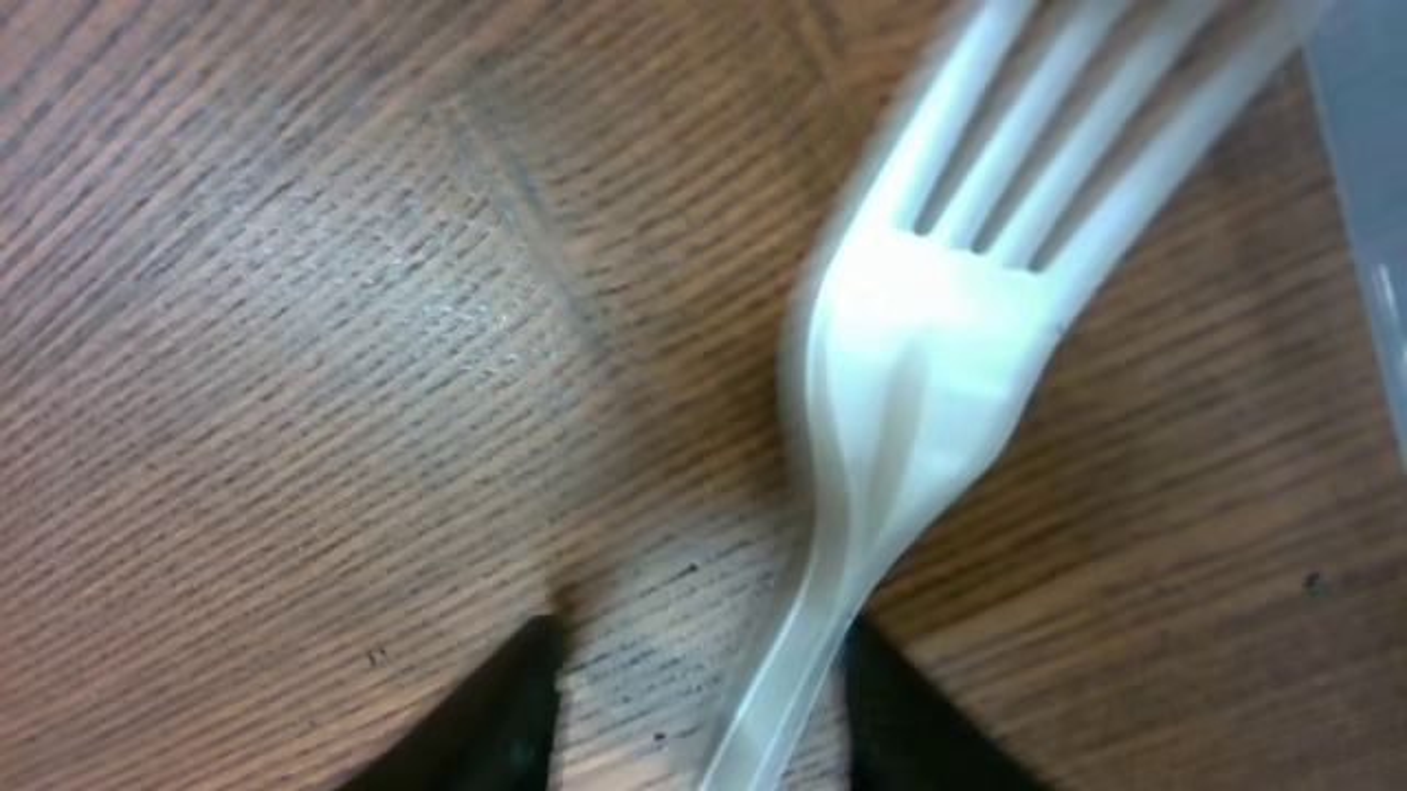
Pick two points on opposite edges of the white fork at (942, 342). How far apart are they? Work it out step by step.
True size ~ 3.0 cm
Edge pixels: (816, 253), (1026, 402)
Apparent size = sqrt((1026 - 816)**2 + (402 - 253)**2) = 257 px
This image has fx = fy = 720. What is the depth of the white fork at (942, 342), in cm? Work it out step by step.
Distance from the camera = focal length * true size / apparent size = 720 * 3.0 / 257 = 8.4 cm
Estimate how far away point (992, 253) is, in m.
0.08
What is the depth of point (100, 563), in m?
0.11
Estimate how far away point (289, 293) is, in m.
0.09
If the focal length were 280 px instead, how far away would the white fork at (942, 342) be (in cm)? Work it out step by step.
Distance from the camera = focal length * true size / apparent size = 280 * 3.0 / 257 = 3.3 cm
